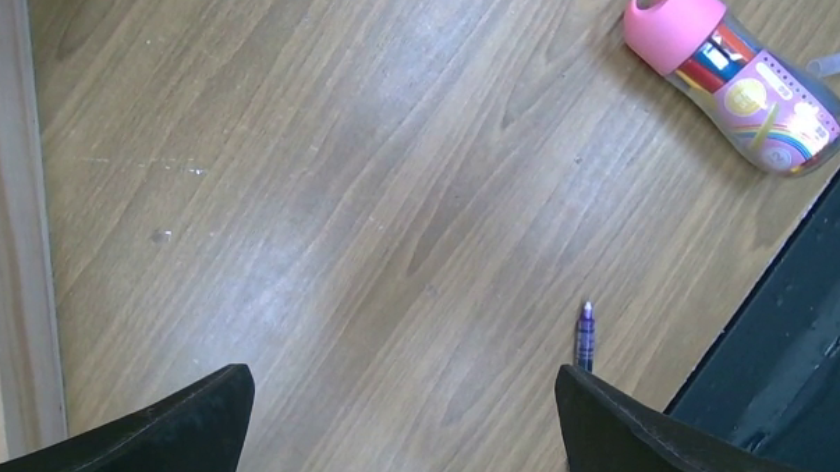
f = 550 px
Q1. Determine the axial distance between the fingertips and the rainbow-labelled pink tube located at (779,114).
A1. 17.9 cm along the approach axis.

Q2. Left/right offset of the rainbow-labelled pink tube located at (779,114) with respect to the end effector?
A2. Around 19.2 cm to the right.

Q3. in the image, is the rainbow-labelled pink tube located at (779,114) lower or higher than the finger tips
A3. The rainbow-labelled pink tube located at (779,114) is higher in the image.

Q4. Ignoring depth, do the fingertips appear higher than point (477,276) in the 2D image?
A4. No.

